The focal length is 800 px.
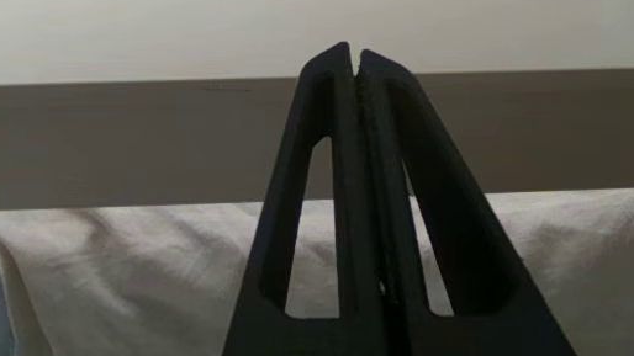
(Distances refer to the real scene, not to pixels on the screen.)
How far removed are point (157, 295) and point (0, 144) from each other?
1.127ft

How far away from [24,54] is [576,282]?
522mm

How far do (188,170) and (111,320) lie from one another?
346 millimetres

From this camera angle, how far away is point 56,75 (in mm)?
377

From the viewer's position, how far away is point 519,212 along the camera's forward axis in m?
0.72

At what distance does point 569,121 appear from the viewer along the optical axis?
41.4 cm

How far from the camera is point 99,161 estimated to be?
414 mm

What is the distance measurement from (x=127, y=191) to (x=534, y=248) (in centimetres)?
40.6

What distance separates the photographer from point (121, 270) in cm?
71.1

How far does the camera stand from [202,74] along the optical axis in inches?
14.92

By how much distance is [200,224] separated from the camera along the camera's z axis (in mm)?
719

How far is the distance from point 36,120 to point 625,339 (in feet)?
1.87

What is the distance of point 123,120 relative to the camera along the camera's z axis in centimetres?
39.2

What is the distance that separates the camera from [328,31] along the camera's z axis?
0.40 metres

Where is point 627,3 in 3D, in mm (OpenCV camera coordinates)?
(165, -94, 427)

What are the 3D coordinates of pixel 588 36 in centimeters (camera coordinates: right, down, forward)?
(13.7, -7.3, 40.8)

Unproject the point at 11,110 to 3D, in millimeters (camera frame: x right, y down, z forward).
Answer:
(-148, -33, 382)
